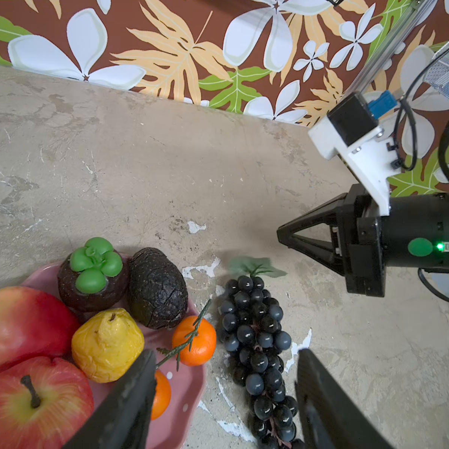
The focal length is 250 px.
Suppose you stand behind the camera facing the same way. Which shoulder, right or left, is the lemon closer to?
Left

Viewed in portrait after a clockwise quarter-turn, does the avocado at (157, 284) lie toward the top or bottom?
Top

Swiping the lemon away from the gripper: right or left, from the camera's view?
Left

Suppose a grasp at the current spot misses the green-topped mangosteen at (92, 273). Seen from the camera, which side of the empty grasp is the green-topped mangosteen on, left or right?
Left

